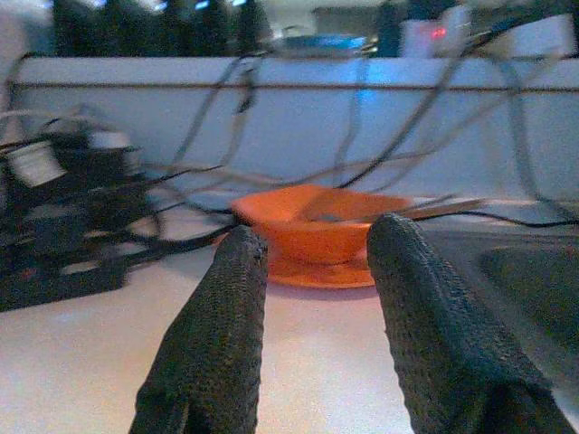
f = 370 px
| range the point at (x=91, y=139) to the point at (x=86, y=278) (millimeters) | 254 |
| distance between the point at (x=224, y=86) and the point at (x=512, y=221) (millimeters) | 473 |
| the point at (x=515, y=131) distance from viewpoint (millimeters) | 520 |
| the point at (x=86, y=278) depth (millimeters) | 321 |
| the point at (x=553, y=222) depth (from camera) (millimeters) | 546 |
| 3D distance between the point at (x=515, y=131) and the point at (x=553, y=222) (millimeters) | 152 |
